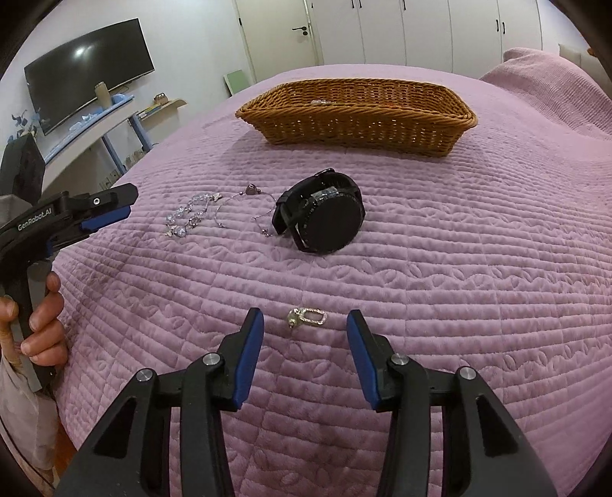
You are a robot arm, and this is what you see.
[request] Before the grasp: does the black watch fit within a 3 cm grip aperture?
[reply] No
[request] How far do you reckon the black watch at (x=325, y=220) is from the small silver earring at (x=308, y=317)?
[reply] 6.2 cm
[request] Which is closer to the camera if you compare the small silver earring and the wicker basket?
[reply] The small silver earring
